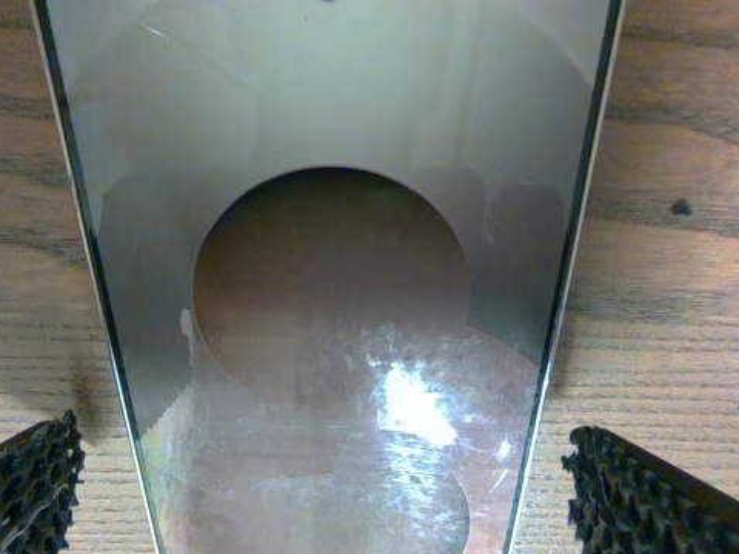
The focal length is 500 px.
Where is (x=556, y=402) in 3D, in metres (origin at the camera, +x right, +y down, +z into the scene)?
(0.040, 0.027, 0.109)

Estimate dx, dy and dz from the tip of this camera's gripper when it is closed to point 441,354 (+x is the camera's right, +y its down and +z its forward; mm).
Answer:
(21, -19, 3)

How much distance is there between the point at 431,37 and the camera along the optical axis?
0.08 m

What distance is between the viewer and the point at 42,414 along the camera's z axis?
98 mm

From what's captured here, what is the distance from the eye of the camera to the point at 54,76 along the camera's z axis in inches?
2.88

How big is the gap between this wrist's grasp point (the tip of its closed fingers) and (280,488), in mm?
20

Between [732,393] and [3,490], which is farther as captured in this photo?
[732,393]

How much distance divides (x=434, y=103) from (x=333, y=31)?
0.062ft

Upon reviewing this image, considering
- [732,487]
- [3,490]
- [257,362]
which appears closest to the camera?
[3,490]

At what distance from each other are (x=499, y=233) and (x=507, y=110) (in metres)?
0.02

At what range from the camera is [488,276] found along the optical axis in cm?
9.2

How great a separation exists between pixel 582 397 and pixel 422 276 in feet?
0.16

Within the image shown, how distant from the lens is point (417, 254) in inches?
3.51

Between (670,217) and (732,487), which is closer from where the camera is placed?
(670,217)

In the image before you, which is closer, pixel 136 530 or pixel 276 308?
pixel 276 308

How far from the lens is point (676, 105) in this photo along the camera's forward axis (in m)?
0.09

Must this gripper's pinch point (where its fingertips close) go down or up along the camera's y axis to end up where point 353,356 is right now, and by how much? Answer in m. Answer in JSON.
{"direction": "up", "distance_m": 0.019}

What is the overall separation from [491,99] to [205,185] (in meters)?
0.05

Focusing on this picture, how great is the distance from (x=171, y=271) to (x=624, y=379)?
94 mm

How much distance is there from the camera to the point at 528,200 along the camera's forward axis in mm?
88

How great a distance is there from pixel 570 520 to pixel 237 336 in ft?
0.30

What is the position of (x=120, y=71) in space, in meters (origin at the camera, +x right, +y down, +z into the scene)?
(-0.038, -0.031, 0.073)

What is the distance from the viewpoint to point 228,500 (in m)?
0.11

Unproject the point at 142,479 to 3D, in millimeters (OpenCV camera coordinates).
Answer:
(-49, 43, 104)

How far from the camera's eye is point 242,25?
72 mm

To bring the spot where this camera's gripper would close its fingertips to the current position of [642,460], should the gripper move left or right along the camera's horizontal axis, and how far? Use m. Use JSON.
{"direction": "right", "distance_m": 0.050}

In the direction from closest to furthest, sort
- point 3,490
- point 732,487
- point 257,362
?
point 3,490, point 257,362, point 732,487
